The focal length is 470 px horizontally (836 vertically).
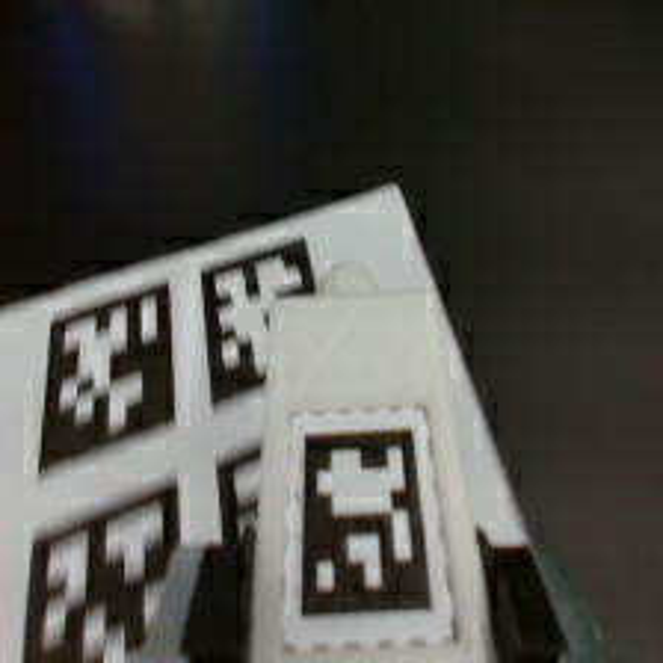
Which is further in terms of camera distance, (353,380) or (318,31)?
(318,31)

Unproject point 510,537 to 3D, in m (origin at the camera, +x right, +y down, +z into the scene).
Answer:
(0.059, 0.040, 0.158)

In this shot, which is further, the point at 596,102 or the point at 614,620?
the point at 596,102

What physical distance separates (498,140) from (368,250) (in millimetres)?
88

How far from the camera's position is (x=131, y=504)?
16.3cm

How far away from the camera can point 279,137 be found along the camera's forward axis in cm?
25.1

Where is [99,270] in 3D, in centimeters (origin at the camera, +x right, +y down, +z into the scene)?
(-10.6, -1.4, 21.0)

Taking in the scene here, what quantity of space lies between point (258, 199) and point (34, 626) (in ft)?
0.44

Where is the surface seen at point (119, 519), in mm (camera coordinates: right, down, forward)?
(-74, 37, 160)

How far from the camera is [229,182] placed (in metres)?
0.23

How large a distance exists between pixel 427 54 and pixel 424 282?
4.64 inches

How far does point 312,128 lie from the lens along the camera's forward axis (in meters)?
0.26

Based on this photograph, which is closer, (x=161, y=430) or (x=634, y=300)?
(x=161, y=430)

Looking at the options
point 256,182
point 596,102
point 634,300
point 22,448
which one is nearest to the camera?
point 22,448

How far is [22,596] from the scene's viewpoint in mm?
150

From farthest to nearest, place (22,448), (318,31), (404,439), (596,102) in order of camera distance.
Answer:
(318,31), (596,102), (22,448), (404,439)

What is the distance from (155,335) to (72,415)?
3.4 cm

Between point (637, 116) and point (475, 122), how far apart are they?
0.299 ft

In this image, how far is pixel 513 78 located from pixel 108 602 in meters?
0.25

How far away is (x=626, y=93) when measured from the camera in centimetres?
26.9

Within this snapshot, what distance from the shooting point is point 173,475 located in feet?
0.55

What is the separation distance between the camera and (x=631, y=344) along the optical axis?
19.2 cm

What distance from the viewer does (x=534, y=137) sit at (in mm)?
251
